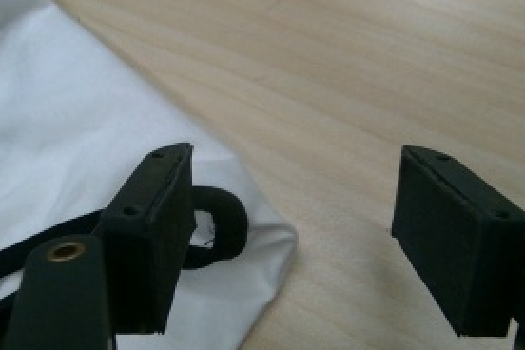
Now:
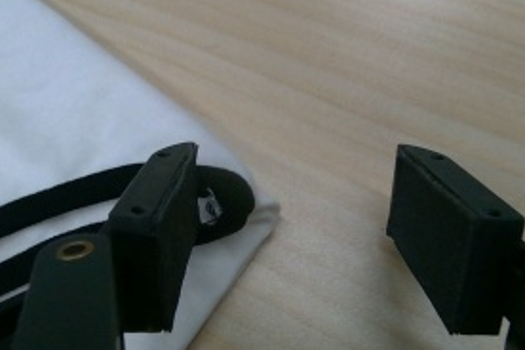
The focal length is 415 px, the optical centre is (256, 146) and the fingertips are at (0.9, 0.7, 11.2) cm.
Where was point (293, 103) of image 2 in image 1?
[334, 134]
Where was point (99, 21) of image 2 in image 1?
[156, 53]
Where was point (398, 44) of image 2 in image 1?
[432, 77]
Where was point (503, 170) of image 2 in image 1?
out of view
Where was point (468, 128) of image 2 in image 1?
[498, 157]
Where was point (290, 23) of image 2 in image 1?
[331, 56]
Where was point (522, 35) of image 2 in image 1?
out of view
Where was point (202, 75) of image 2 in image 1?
[250, 105]
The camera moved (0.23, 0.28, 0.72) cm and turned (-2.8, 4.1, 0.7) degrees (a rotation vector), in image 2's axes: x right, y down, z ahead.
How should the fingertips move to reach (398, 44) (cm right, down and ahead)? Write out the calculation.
Match in image 1: (432, 77)
Lens distortion: small
Without the rotation = (432, 77) rotated by (2.8, -4.1, -0.7) degrees = (398, 56)
Disparity in y = 56 − 44 = 12 px
Pixels from centre = 56 − 146 = -90 px
Depth = (focal length × move down − pixels from centre × move ahead) ÷ disparity = (415 × 0.28 − (-90) × 0.72) ÷ 12 = (116.2 − (-64.8)) ÷ 12 = 181 ÷ 12 = 15.1 cm
Right of the camera = (x − centre x) × depth ÷ focal length = (398 − 256) × 15.1 ÷ 415 = 5.2 cm
Down from the camera = (y − centre y) × depth ÷ focal length = (44 − 146) × 15.1 ÷ 415 = -3.7 cm
Offset = (right, down, depth) − fingertips = (5.2, -3.7, 15.1) − (0.9, 0.7, 11.2) = (4.3, -4.4, 3.9) cm
Between the fingers? no
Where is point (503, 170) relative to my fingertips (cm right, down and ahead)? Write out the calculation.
Match in image 1: out of view, so can't triangulate
Depth ≈ 12.0 cm
Right of the camera = (x − centre x) × depth ÷ focal length = (503 − 256) × 12.0 ÷ 415 = 7.1 cm
Down from the camera = (y − centre y) × depth ÷ focal length = (170 − 146) × 12.0 ÷ 415 = 0.7 cm
Offset = (right, down, depth) − fingertips = (7.1, 0.7, 12.0) − (0.9, 0.7, 11.2) = (6.2, 0.0, 0.8) cm
Between the fingers? no
